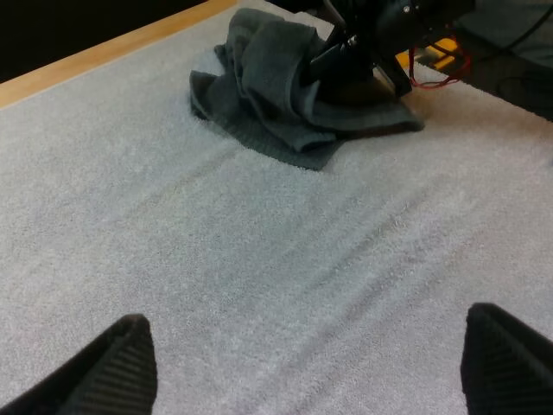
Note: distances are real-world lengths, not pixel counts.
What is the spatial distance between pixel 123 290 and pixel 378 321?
0.696 ft

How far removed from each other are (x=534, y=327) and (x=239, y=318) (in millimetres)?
238

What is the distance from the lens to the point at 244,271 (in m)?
0.459

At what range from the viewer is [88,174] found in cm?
54.0

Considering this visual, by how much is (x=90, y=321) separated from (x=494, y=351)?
392 millimetres

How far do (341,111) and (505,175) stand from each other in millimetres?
185

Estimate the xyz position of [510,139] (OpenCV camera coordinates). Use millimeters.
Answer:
(247, -86, 591)

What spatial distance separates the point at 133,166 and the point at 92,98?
139 millimetres

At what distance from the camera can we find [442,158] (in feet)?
1.856

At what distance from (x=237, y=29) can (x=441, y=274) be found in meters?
0.396

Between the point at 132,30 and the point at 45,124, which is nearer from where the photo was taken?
the point at 45,124

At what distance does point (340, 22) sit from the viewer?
1.735ft

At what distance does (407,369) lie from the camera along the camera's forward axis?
15.72 inches

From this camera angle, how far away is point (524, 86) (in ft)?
2.308

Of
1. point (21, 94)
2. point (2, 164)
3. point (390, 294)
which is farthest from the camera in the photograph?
point (21, 94)

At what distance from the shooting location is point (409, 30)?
51.0cm

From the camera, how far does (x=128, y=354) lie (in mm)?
89

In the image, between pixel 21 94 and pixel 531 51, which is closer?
pixel 21 94

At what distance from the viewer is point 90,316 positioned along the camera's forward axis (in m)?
0.427

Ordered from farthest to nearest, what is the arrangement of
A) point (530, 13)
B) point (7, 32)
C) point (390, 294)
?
point (530, 13) → point (7, 32) → point (390, 294)

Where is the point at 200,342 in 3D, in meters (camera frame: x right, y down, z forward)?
(-0.068, 0.098, 0.411)

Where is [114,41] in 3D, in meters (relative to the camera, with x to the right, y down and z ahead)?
(-0.234, -0.236, 0.716)

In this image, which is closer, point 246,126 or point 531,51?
point 246,126
